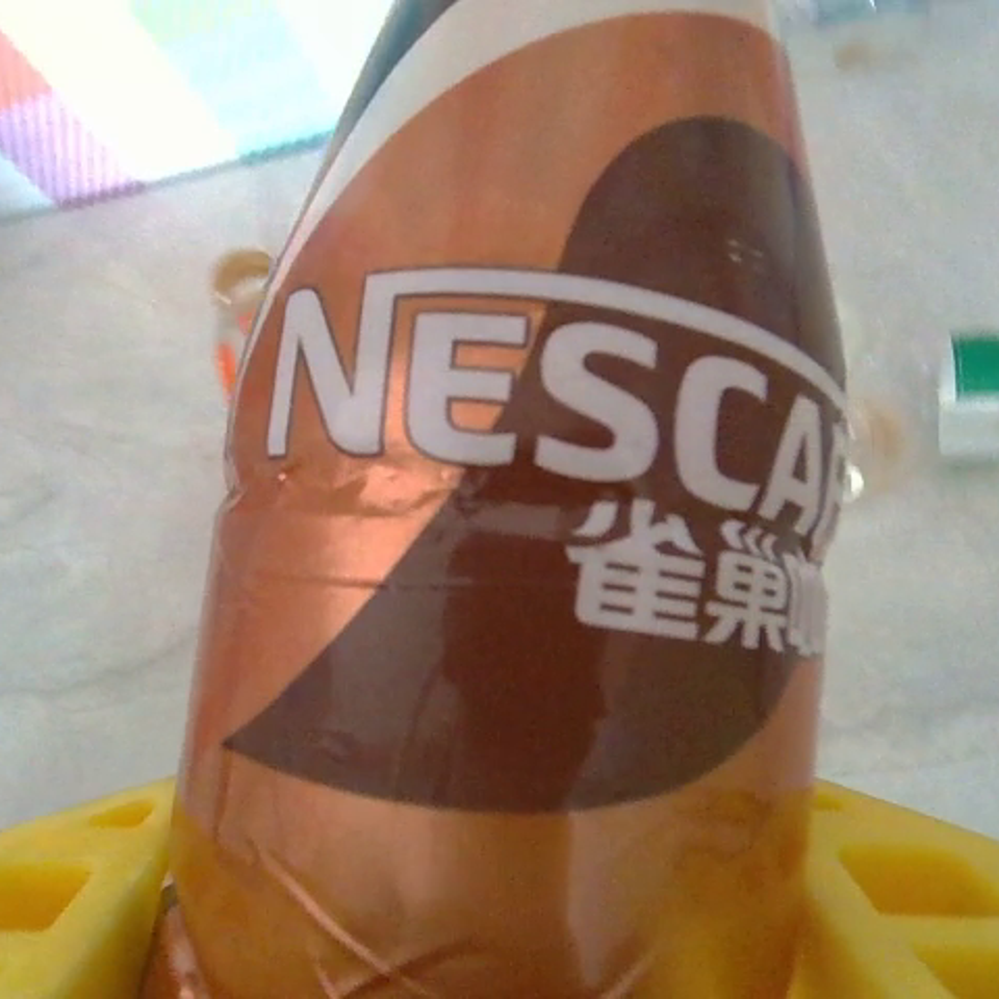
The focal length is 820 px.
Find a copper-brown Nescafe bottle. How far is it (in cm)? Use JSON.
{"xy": [504, 719], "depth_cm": 5.6}
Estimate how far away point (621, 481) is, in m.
0.060
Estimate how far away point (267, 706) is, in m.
0.063
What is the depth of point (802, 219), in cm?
7.2
